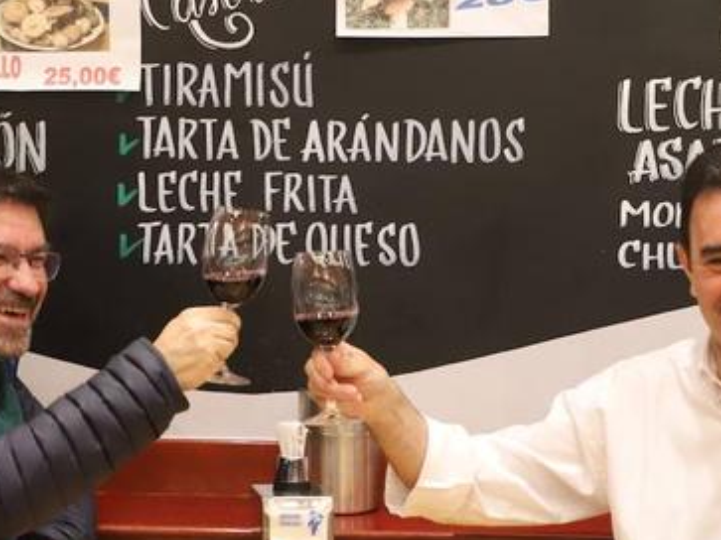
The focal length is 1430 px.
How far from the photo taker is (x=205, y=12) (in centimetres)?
281

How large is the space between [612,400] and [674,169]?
2.03ft

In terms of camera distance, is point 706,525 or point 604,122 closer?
point 706,525

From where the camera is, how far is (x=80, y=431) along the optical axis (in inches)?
81.1

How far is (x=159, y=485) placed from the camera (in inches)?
111

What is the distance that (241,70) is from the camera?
281 centimetres

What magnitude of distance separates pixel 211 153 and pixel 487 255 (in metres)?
0.58

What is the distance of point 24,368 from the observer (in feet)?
9.33

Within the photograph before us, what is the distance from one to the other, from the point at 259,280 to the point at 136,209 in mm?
584

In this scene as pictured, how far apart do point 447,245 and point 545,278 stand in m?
0.20

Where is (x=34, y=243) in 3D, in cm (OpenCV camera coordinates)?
(-54, -4, 238)

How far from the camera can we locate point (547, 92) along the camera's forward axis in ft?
9.06

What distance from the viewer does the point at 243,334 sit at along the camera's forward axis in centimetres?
283

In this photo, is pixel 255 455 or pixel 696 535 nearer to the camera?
pixel 696 535

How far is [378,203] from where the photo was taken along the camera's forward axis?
9.19 feet

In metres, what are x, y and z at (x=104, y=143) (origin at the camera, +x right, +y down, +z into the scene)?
(-0.51, -0.25, 2.83)

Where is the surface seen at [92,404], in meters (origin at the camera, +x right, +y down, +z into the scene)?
(-0.39, 0.20, 2.08)

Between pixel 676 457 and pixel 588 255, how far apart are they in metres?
0.62

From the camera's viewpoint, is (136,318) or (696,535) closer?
(696,535)

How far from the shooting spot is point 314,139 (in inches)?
111

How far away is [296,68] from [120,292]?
1.85ft
